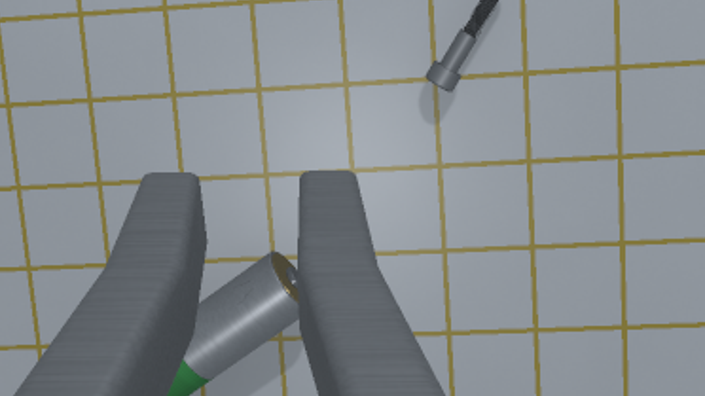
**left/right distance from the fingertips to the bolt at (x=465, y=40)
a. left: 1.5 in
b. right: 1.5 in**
b

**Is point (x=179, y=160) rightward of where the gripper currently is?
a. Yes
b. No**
b

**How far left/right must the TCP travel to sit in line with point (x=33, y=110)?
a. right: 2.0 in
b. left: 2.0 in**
b

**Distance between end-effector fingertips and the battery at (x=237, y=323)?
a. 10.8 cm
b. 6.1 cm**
b

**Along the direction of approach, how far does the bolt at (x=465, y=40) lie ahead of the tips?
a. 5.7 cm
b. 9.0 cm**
a

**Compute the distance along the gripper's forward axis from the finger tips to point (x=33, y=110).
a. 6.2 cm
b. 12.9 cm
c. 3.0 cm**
a

